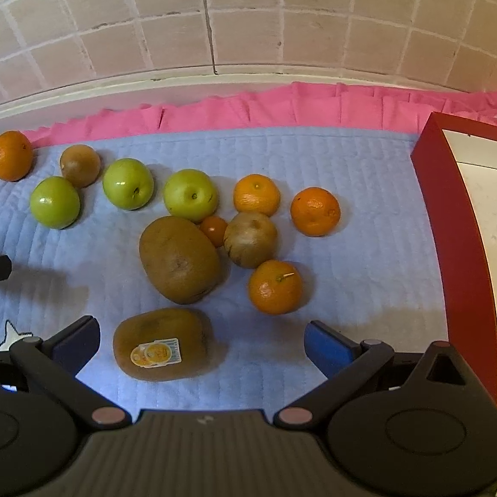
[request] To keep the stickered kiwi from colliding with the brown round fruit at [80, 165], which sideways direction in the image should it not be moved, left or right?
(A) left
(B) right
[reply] A
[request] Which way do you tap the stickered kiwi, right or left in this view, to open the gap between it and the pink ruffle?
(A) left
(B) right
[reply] A
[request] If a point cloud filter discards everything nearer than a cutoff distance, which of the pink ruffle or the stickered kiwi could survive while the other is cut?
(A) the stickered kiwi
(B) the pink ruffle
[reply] B
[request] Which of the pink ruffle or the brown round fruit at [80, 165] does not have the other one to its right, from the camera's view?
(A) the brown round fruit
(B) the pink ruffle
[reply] B
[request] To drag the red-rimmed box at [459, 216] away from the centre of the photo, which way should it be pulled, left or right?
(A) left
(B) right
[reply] B
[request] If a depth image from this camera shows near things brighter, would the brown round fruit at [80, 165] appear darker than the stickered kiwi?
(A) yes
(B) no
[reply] A
